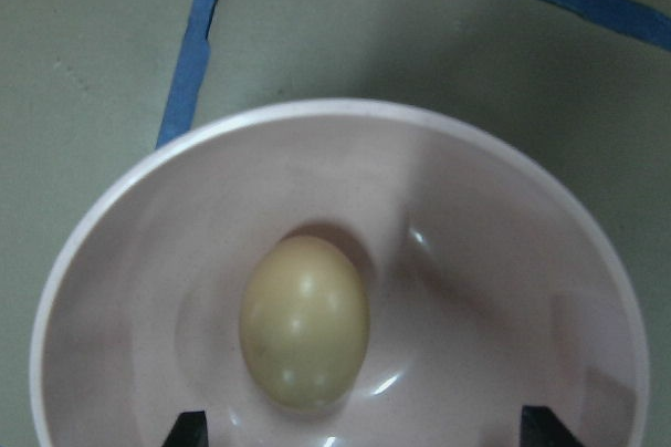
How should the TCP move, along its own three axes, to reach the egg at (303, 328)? 1.8 centimeters to the left / 3.1 centimeters up / 0.1 centimeters back
